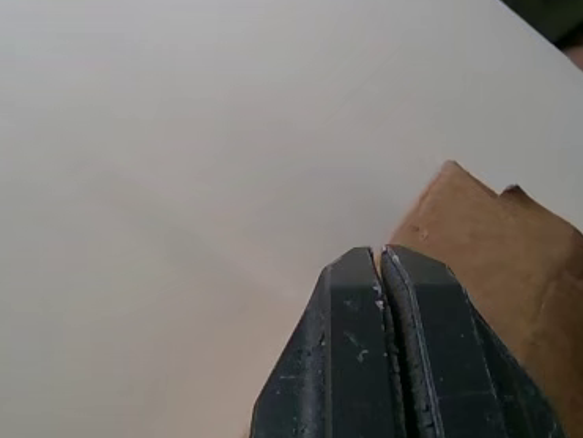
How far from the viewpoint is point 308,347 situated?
71mm

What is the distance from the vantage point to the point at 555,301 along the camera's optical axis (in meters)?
0.130

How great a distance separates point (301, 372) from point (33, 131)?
0.135 meters

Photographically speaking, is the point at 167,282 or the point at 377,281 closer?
the point at 377,281

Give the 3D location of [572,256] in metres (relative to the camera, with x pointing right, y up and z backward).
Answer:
(0.063, -0.008, -0.136)

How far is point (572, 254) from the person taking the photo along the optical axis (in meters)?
0.136

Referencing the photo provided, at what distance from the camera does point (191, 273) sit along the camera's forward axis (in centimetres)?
16.6

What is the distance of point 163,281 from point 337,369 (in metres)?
0.103

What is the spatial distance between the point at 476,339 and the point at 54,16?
190mm

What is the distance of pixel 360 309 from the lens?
0.074m

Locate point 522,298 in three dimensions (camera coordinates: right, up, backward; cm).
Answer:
(4.8, -1.6, -12.6)

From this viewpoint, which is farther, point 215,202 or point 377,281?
point 215,202

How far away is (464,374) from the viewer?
6.3 centimetres

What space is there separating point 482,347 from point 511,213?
0.250 feet

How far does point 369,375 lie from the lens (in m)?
0.064

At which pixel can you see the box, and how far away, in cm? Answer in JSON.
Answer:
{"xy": [516, 274], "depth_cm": 12.8}

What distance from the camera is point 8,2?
0.202m
